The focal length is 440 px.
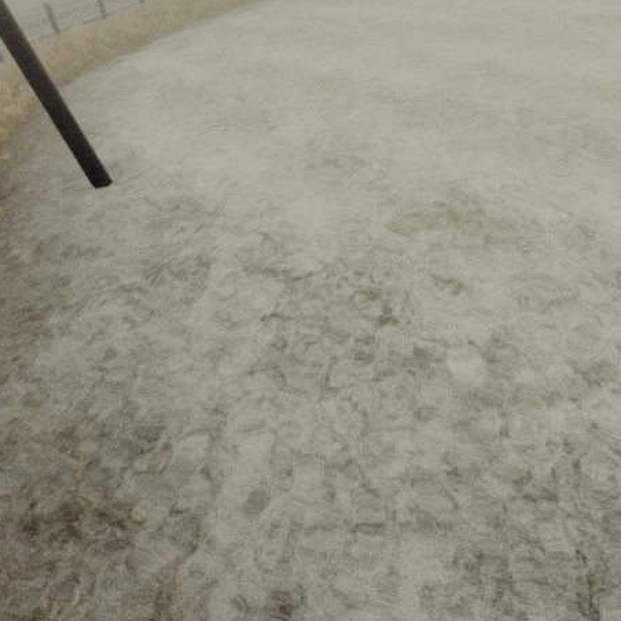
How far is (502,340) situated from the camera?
3.94 meters

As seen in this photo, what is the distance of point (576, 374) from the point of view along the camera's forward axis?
3681 millimetres

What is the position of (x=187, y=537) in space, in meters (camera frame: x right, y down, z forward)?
(-0.78, 1.40, 2.84)

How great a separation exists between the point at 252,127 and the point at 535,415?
20.7ft

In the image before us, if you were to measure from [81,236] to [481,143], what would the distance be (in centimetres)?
582

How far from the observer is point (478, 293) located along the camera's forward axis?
14.3ft

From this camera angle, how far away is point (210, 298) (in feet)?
14.4

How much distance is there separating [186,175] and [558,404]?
5.35 m

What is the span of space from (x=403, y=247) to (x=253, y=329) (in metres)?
1.94

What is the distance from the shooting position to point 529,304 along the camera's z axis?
13.9 ft

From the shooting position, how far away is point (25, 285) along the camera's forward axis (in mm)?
4579

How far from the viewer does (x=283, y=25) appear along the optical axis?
13.3m

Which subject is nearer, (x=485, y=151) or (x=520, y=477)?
(x=520, y=477)

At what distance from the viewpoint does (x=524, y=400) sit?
138 inches

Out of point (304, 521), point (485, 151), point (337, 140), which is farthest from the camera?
point (337, 140)

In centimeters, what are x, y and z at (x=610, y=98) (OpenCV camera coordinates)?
(501, -360, 755)

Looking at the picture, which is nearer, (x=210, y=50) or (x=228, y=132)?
(x=228, y=132)

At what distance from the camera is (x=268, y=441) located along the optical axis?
3287 mm

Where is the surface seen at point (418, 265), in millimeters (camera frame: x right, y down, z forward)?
(1098, -488, 4656)

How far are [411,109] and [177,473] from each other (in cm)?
714

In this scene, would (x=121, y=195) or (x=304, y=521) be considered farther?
(x=121, y=195)

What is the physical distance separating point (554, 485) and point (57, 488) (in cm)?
330

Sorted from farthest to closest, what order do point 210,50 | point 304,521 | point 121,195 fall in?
1. point 210,50
2. point 121,195
3. point 304,521
